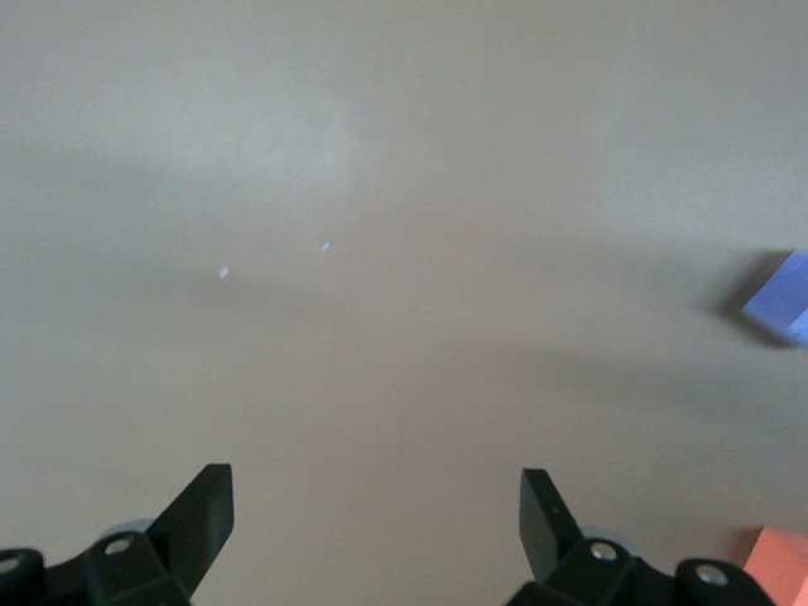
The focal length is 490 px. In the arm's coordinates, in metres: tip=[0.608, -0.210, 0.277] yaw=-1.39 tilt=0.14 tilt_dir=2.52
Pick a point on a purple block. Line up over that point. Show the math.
Purple block: at (778, 308)
Where the gripper would land: (427, 320)
Error right in the picture ≈ 0.280 m
Error up in the picture ≈ 0.015 m
Picture right, in the arm's axes = (cos(yaw), sin(yaw)) = (cos(-1.39), sin(-1.39)) = (0.180, -0.984)
Picture up, in the arm's axes = (-sin(yaw), cos(yaw)) = (0.984, 0.180)
Move = error right × picture right + error up × picture up = 0.280 × (0.180, -0.984) + 0.015 × (0.984, 0.180) = (0.065, -0.273) m
Target = tip + move = (0.608, -0.210) + (0.065, -0.273) = (0.673, -0.483) m
Length of the move = √(0.065² + (-0.273)²) = 0.281 m
Lined up before the move (within 0.02 m)? 0.281 ≥ 0.02, so no
